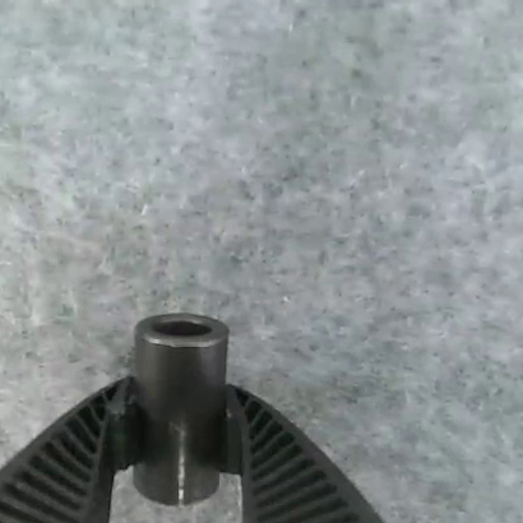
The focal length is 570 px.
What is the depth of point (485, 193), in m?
0.140
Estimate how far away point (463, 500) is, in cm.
13.7
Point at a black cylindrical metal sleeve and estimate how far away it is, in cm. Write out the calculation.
Position in the image: (180, 350)
Endpoints: (175, 504), (182, 314)
Size in pixels = sqrt((182 - 175)**2 + (504 - 314)**2) = 190 px
True size ~ 4.0 cm
Depth = focal length * true size / size in pixels = 570 * 4.0 / 190 = 12.0 cm
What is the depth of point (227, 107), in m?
0.143
